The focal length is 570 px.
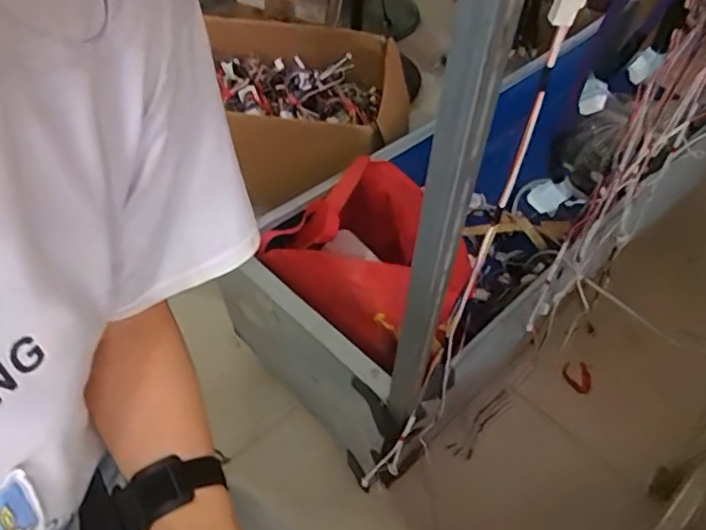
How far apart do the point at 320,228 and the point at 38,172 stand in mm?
856

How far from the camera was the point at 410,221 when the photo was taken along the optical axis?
3.582ft

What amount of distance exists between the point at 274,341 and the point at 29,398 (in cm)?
79.4

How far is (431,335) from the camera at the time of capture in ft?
2.07

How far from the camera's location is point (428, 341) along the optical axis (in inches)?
25.57

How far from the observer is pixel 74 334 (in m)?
0.27

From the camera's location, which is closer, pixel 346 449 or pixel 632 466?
pixel 346 449

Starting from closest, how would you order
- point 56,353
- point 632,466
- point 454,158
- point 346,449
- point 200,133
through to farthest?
1. point 56,353
2. point 200,133
3. point 454,158
4. point 346,449
5. point 632,466

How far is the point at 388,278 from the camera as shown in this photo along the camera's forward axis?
3.178ft

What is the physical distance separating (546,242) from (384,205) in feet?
1.45

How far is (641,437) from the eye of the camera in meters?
1.15

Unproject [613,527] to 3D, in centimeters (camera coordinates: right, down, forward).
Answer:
(50.1, 50.4, 107.2)

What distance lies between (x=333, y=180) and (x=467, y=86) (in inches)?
29.02

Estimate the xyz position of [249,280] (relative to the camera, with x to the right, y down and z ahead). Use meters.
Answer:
(-0.175, 0.027, 0.957)

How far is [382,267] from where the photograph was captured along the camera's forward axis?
3.212ft

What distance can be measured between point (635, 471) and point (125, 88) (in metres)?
1.19

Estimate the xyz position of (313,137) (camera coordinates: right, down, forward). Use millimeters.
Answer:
(-103, -328, 1492)

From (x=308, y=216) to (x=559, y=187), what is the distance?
1.992 feet

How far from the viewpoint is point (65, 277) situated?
0.26 metres

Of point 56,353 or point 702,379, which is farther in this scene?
point 702,379

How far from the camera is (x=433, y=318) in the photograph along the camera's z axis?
605 mm

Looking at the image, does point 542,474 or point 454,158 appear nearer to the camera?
point 454,158

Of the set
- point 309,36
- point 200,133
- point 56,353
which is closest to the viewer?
point 56,353
